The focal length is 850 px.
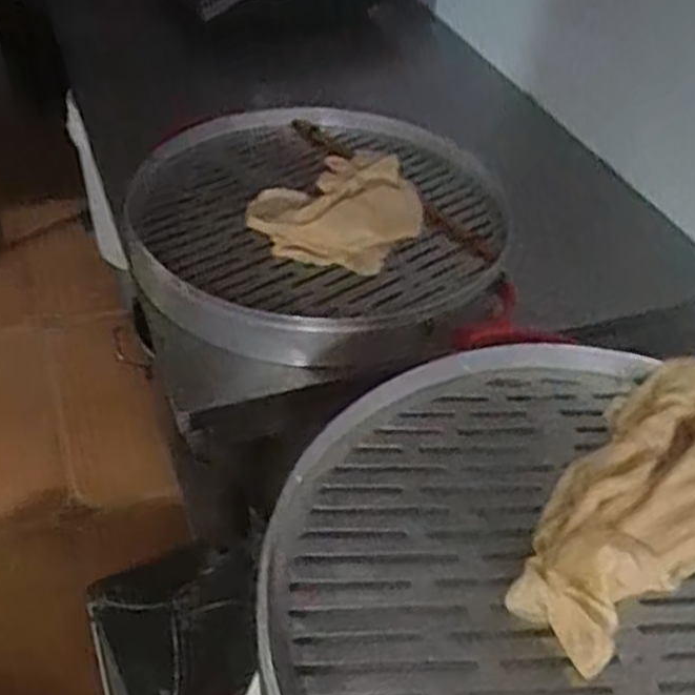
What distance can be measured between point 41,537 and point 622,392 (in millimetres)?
1342

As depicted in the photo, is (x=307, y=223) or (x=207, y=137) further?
(x=207, y=137)

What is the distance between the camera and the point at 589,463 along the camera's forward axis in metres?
0.622

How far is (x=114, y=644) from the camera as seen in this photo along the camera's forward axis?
2.536ft

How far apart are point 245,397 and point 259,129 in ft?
1.658

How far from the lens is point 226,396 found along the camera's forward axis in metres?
0.873

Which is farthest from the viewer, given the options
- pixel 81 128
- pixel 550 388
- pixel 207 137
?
pixel 81 128

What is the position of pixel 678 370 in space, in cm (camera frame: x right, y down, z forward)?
(26.4, 1.8, 67.5)

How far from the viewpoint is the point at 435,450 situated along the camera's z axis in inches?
25.30

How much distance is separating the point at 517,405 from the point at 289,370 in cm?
29.4

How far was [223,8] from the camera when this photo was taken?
62.88 inches

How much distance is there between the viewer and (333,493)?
60.0 centimetres

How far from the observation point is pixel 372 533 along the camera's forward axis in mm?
583

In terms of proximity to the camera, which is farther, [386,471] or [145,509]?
[145,509]

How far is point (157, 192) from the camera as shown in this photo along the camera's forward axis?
1.421 meters

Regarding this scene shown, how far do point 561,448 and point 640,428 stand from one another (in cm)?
6.1

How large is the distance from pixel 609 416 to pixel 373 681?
295 mm

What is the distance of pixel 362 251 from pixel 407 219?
0.238 feet

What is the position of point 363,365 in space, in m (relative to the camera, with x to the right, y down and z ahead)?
(0.017, 0.019, 0.897)

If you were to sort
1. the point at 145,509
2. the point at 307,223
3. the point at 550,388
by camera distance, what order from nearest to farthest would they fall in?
1. the point at 550,388
2. the point at 307,223
3. the point at 145,509

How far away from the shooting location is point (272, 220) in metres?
1.038

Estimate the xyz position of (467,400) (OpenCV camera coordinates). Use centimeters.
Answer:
(9.6, 4.2, 67.9)

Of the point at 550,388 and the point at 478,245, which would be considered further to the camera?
the point at 478,245
